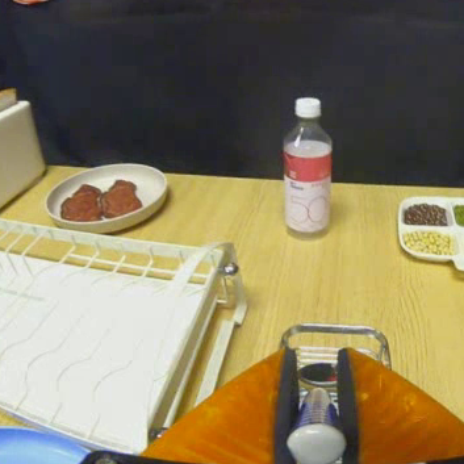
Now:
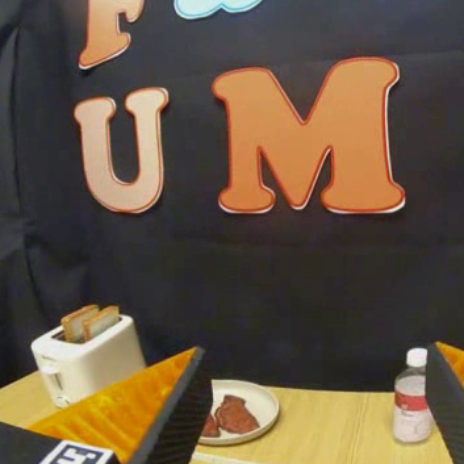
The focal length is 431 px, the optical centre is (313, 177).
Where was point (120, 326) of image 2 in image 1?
[13, 109]
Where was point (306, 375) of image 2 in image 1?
[207, 161]
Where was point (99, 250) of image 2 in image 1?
[13, 56]
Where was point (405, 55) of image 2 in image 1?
out of view
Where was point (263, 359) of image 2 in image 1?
[168, 150]
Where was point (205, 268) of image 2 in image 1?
[108, 52]
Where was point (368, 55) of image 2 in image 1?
out of view
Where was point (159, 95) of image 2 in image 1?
out of view
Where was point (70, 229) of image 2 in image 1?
out of view
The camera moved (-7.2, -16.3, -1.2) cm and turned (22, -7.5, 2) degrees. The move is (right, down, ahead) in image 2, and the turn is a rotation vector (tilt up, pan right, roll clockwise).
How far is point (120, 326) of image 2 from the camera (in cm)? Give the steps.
In image 1: (13, 109)
Lens distortion: too large to triangulate
Estimated depth ~ 63.0 cm
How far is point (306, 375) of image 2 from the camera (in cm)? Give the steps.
In image 1: (207, 161)
Lens distortion: too large to triangulate
Estimated depth ~ 74.7 cm
